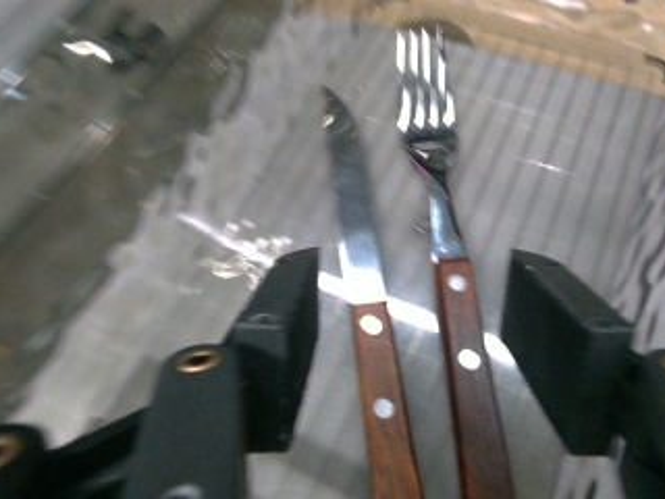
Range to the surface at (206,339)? About 172 millimeters.
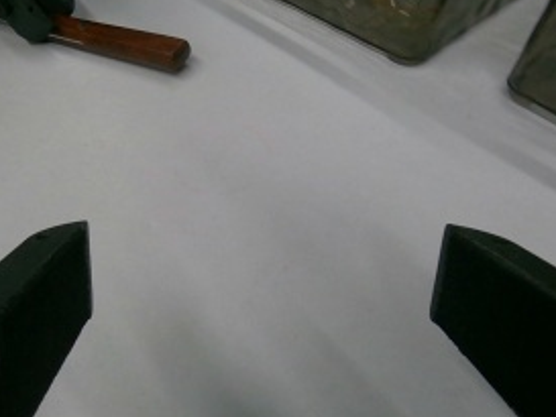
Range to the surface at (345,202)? About 165 millimeters.
